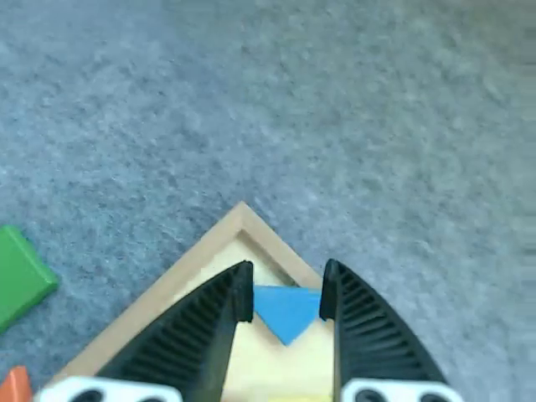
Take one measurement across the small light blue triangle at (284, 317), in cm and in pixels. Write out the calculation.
Real size ≈ 2.4 cm
Endpoints: (282, 343), (288, 286)
Apparent size = sqrt((288 - 282)^2 + (343 - 286)^2) = 57 px
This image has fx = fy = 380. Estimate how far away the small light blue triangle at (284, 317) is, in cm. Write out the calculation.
Distance = focal length * real size / apparent size = 380 * 2.4 / 57 = 16.0 cm
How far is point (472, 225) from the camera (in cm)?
20.1
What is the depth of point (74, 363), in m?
0.152
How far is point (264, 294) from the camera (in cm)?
16.4
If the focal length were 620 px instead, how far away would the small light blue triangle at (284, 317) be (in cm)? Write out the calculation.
Distance = focal length * real size / apparent size = 620 * 2.4 / 57 = 26.1 cm
